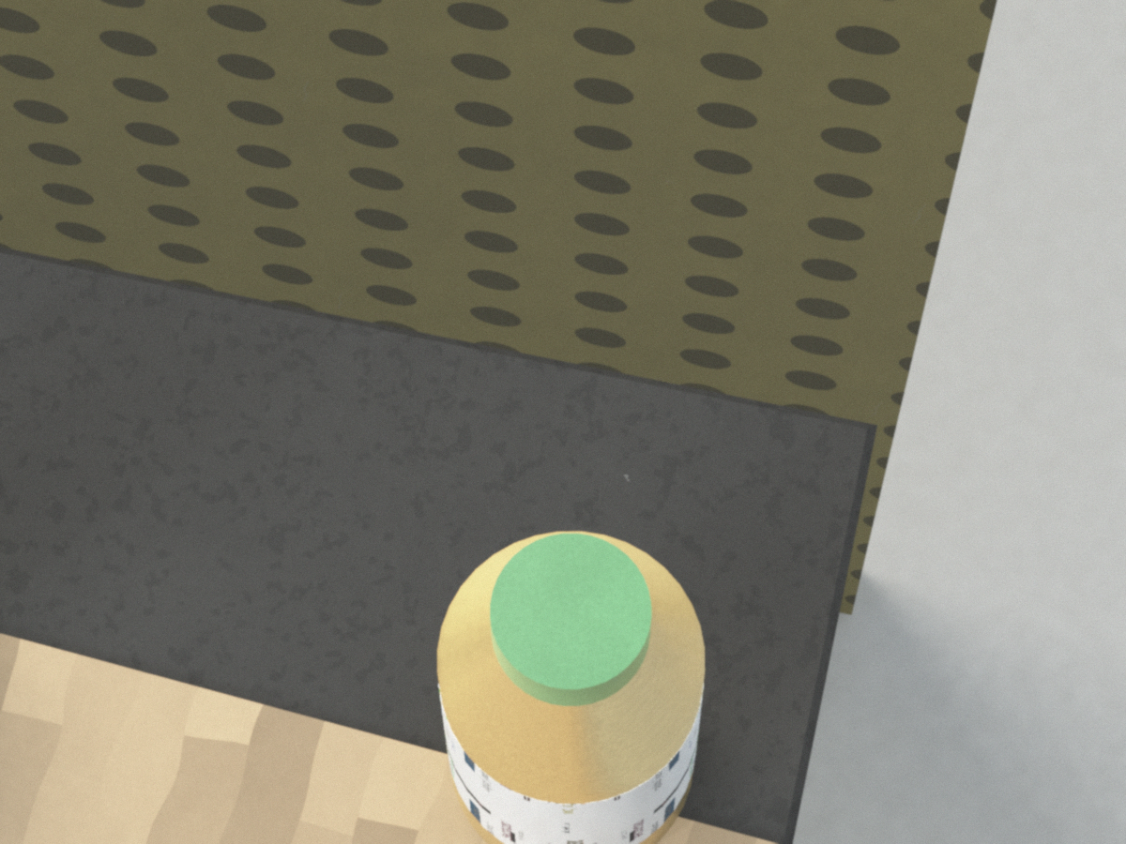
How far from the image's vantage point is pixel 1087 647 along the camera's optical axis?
1733 millimetres

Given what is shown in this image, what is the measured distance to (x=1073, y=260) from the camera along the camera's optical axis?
1.79 m

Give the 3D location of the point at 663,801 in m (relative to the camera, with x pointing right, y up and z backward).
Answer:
(0.020, -0.077, -0.836)

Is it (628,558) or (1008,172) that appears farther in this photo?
(1008,172)

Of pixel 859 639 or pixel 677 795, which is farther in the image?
pixel 859 639

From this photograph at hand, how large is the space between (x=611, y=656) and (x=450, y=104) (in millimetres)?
547

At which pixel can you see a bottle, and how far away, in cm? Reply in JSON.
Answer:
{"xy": [570, 693], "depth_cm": 76.4}

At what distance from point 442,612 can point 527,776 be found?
0.339 feet

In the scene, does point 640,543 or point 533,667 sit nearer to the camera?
point 533,667

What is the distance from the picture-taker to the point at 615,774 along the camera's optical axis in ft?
2.59

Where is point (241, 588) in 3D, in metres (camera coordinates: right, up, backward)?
(-0.069, -0.036, -0.891)

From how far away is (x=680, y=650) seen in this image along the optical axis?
791mm

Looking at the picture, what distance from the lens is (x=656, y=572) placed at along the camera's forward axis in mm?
799

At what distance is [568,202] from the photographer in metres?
1.35

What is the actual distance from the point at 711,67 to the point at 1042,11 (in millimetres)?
632

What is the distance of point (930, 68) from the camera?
1184 mm

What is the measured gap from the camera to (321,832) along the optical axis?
87.2cm

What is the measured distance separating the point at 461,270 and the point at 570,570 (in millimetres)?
671
